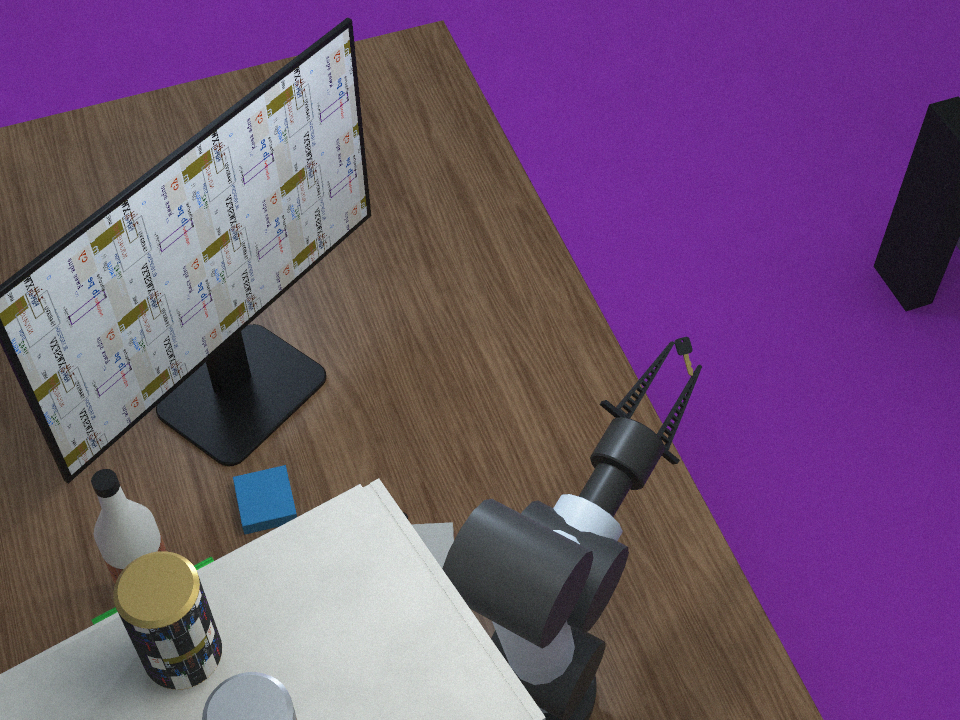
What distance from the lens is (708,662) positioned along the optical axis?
1806mm

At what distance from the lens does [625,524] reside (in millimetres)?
1931

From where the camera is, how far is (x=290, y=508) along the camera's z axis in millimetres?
1921

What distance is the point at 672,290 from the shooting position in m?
3.335

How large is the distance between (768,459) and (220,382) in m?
1.460

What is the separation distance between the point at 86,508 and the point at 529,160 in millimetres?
1933

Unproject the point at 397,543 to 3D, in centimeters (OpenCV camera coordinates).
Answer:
(-7.3, 16.3, 121.9)

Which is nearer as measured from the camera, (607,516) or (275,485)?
(607,516)

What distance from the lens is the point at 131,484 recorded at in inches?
77.72

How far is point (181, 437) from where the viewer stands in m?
2.022

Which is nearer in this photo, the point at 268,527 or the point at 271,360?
the point at 268,527

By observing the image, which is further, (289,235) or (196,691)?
(289,235)

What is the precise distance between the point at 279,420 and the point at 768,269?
170.8 centimetres

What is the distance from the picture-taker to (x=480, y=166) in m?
2.353

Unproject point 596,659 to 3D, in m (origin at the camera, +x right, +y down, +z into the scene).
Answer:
(0.142, 0.366, 1.684)

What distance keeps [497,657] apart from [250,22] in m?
3.112

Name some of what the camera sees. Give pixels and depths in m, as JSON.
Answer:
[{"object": "box", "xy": [264, 499], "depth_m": 1.930}, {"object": "monitor", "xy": [196, 274], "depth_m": 1.807}]

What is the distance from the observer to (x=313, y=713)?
44.29 inches
